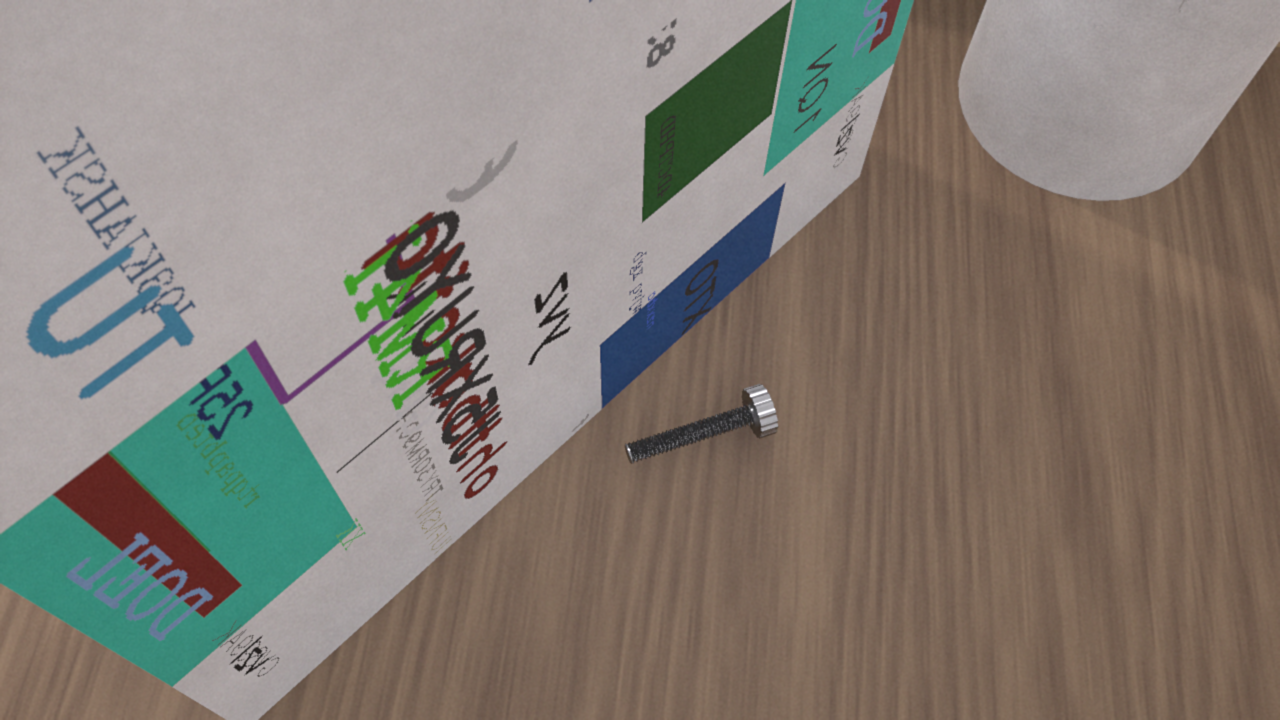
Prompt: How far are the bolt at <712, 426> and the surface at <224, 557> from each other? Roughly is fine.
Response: roughly 12 cm

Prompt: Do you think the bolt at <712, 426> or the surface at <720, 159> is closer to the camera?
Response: the surface at <720, 159>

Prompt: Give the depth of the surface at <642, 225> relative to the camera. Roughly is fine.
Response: roughly 22 cm

